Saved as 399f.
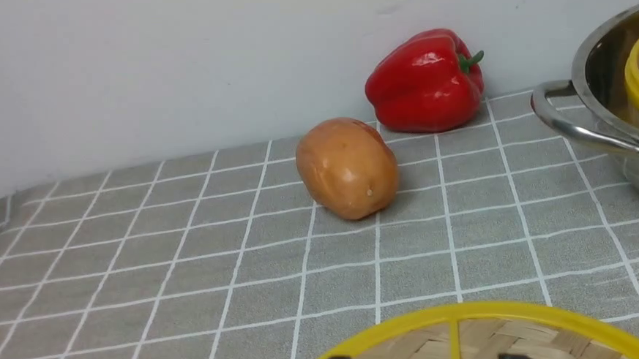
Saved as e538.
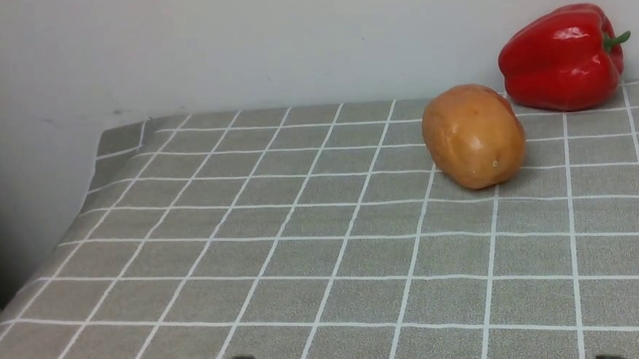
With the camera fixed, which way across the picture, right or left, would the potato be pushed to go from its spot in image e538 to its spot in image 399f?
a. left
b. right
a. left
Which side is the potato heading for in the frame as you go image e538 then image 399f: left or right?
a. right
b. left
b. left
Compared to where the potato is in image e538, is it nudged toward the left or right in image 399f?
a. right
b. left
b. left
